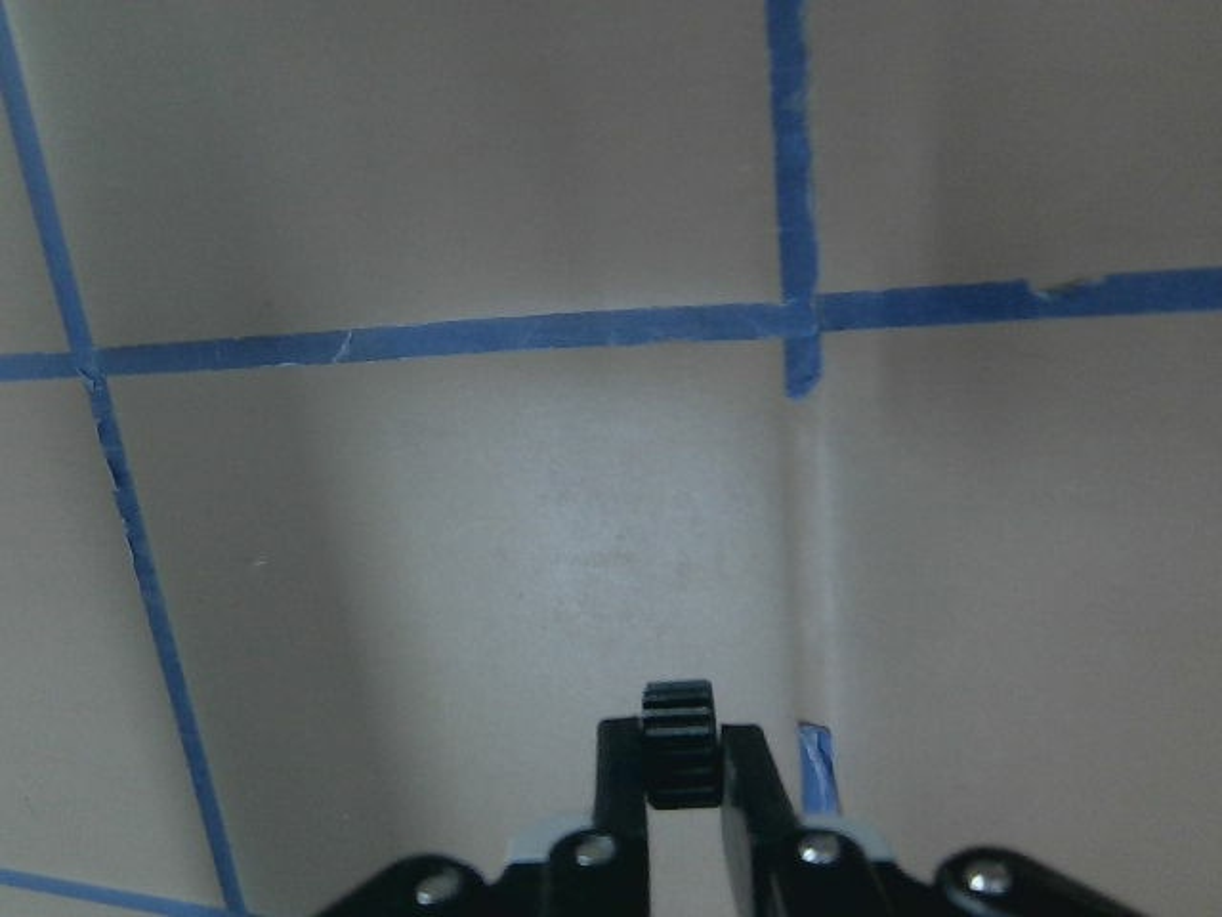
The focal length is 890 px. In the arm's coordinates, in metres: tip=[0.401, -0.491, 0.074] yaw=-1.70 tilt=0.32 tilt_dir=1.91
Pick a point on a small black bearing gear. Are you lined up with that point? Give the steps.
Small black bearing gear: at (676, 736)
Where the gripper would land: (745, 599)
Error right in the image ≈ 0.002 m
Error up in the image ≈ 0.016 m, ignoring height (the point only appears below the landing spot because of the viewpoint)
Image right, in the arm's axes = (cos(yaw), sin(yaw)) = (cos(-1.70), sin(-1.70)) = (-0.129, -0.992)
Image up, in the arm's axes = (-sin(yaw), cos(yaw)) = (0.992, -0.129)
Move = error right × image right + error up × image up = 0.002 × (-0.129, -0.992) + 0.016 × (0.992, -0.129) = (0.016, -0.004) m
Goal = tip + move = (0.401, -0.491) + (0.016, -0.004) = (0.417, -0.495) m
Length of the move = √(0.016² + (-0.004)²) = 0.016 m
Lined up (within 0.02 m)? 0.016 < 0.02, so yes
